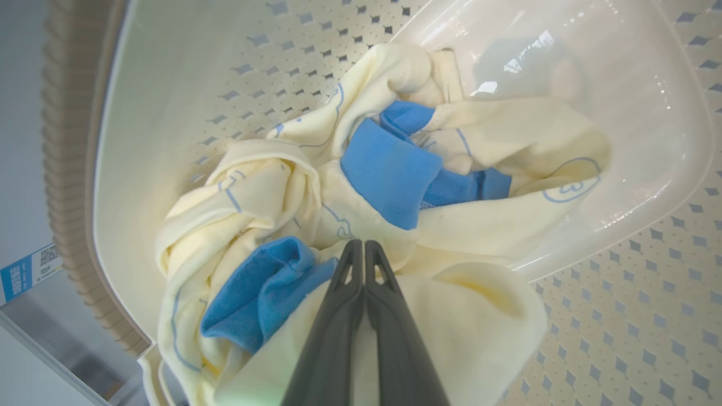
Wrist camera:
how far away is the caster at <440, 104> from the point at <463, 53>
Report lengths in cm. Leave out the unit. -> Not in frame.
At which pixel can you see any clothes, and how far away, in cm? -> <265, 185>, 14.1 cm
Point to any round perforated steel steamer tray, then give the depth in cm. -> Not visible.
